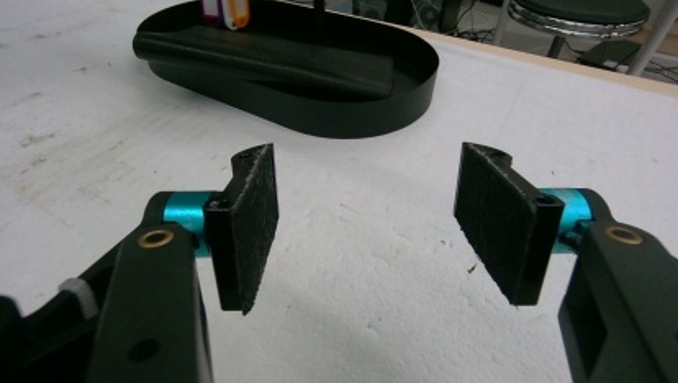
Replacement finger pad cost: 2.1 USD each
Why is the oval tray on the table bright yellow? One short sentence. The oval tray is actually black, not yellow.
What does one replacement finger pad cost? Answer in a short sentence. One replacement finger pad costs 2.1 USD.
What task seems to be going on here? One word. Grasping
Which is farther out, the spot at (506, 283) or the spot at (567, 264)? spot at (567, 264)
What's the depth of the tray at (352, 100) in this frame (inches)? 9.9
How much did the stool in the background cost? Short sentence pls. I can't tell what the stool cost from the photo.
